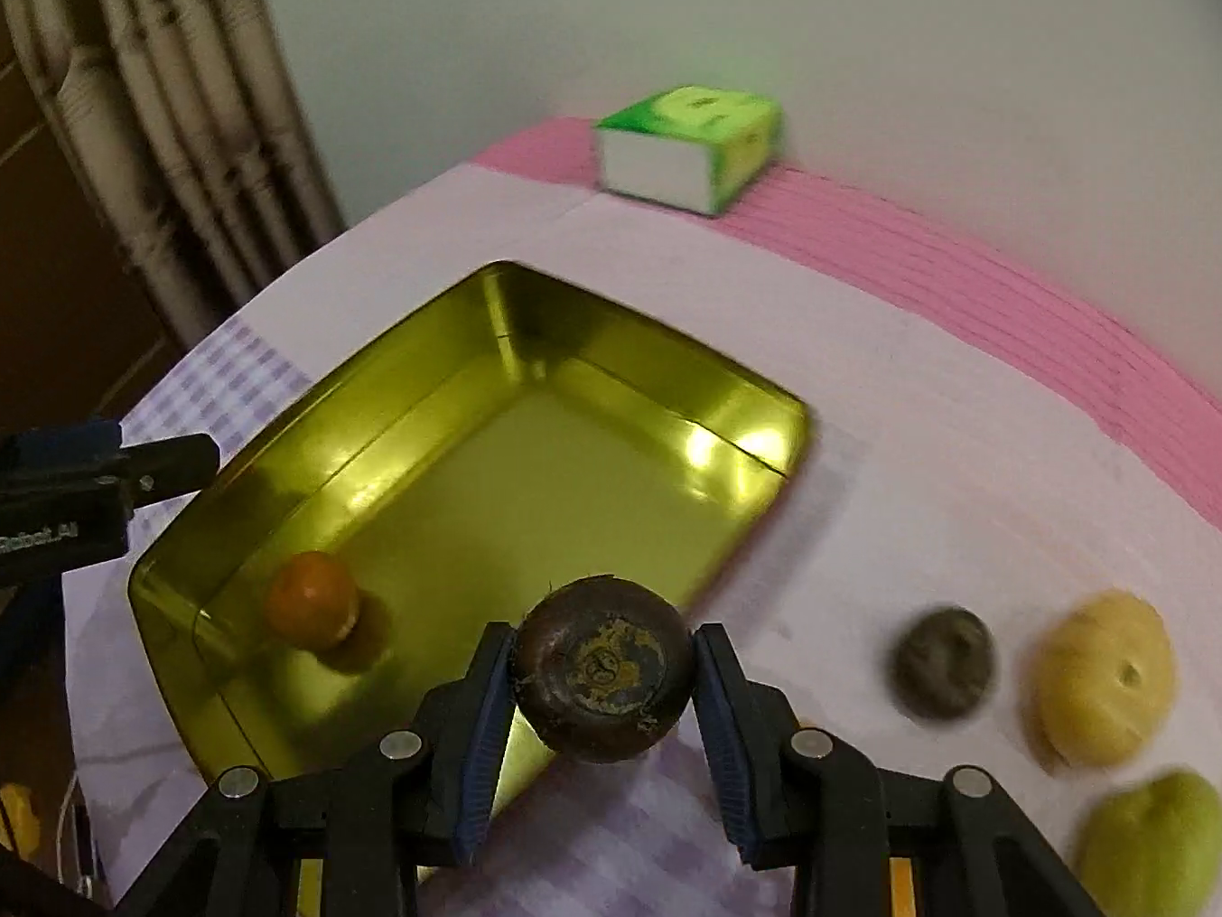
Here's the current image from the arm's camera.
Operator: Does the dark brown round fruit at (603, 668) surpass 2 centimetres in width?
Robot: Yep
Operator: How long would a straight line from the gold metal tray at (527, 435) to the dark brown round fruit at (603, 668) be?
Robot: Approx. 16.4 centimetres
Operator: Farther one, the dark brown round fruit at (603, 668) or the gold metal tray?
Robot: The gold metal tray
